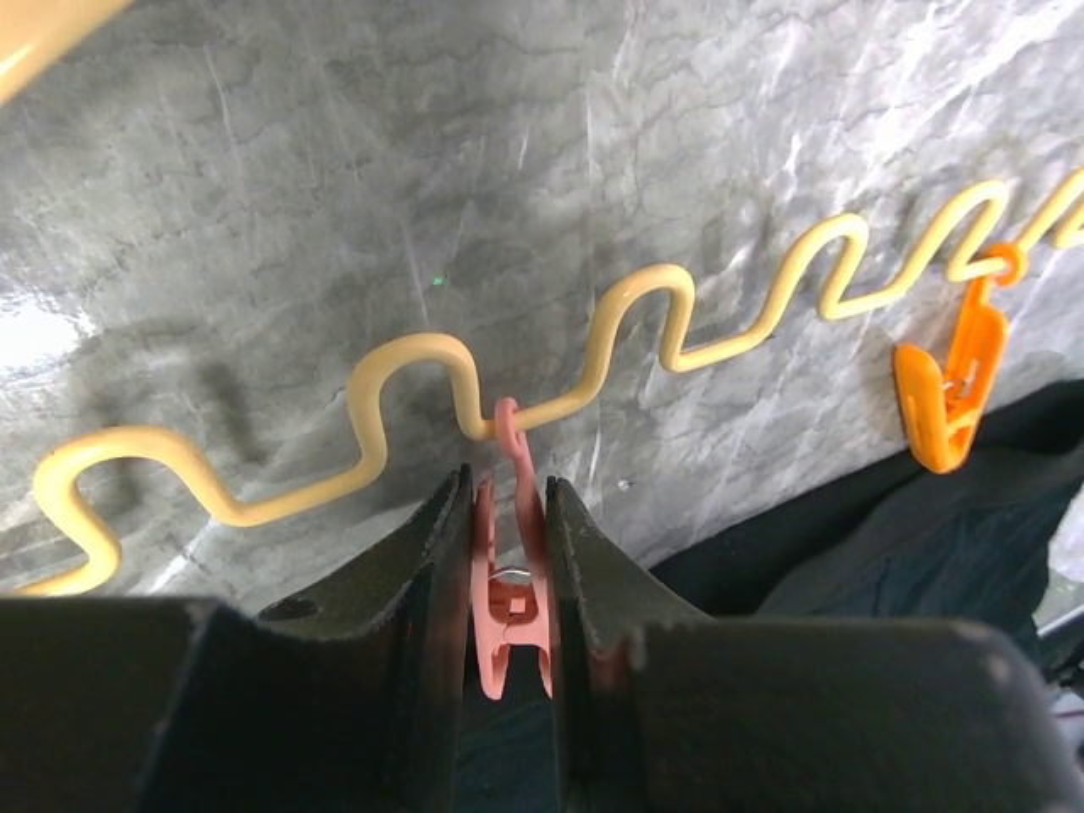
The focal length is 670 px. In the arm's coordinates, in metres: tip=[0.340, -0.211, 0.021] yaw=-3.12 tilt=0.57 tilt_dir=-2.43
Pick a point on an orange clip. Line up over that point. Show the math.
Orange clip: at (942, 405)
Going straight down, the gripper lands at: (513, 489)
Offset right in the picture ≈ 0.144 m
Offset up in the picture ≈ -0.011 m, ignoring height (the point only appears above the landing spot because of the viewpoint)
Picture right, in the arm's axes = (cos(yaw), sin(yaw)) = (cos(-3.12), sin(-3.12)) = (-1.000, -0.022)
Picture up, in the arm's axes = (-sin(yaw), cos(yaw)) = (0.022, -1.000)
Move = offset right × picture right + offset up × picture up = 0.144 × (-1.000, -0.022) + (-0.011) × (0.022, -1.000) = (-0.144, 0.008) m
Goal = tip + move = (0.340, -0.211) + (-0.144, 0.008) = (0.196, -0.203) m
Distance to move = √((-0.144)² + 0.008²) = 0.144 m
Lined up to begin with (within 0.02 m)? 0.144 ≥ 0.02, so no
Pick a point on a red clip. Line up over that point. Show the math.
Red clip: at (510, 613)
Going straight down, the gripper lands at: (513, 489)
Offset right in the picture ≈ -0.005 m
Offset up in the picture ≈ -0.028 m
Picture right, in the arm's axes = (cos(yaw), sin(yaw)) = (cos(-3.12), sin(-3.12)) = (-1.000, -0.022)
Picture up, in the arm's axes = (-sin(yaw), cos(yaw)) = (0.022, -1.000)
Move = offset right × picture right + offset up × picture up = -0.005 × (-1.000, -0.022) + (-0.028) × (0.022, -1.000) = (0.004, 0.028) m
Goal = tip + move = (0.340, -0.211) + (0.004, 0.028) = (0.344, -0.183) m
Distance to move = √(0.004² + 0.028²) = 0.028 m
Lined up to begin with (within 0.02 m)? 0.028 ≥ 0.02, so no
